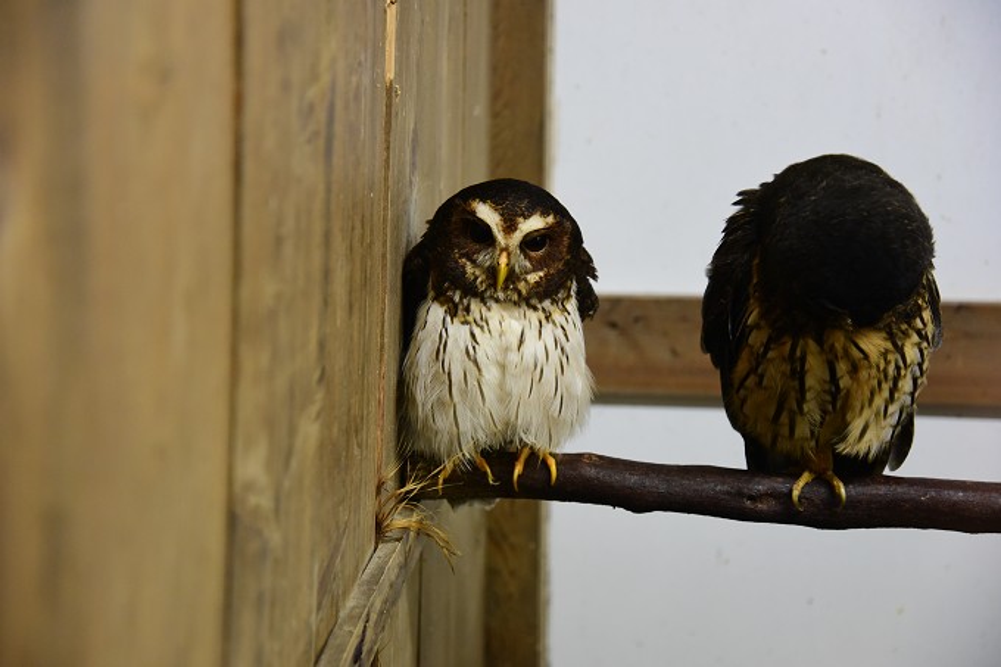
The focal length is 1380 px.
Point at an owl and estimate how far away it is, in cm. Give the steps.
Position in the image: (823, 320)
Endpoints: (800, 508), (829, 155)
Span in the image = √((829 − 800)² + (508 − 155)²) = 354 px
Real span ≈ 26.0 cm
Distance from the camera = focal length × real span ÷ span in the image = 1380 × 26.0 ÷ 354 = 101.4 cm
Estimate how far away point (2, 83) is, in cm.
49.9
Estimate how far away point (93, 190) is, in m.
0.518
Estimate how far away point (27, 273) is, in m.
0.504
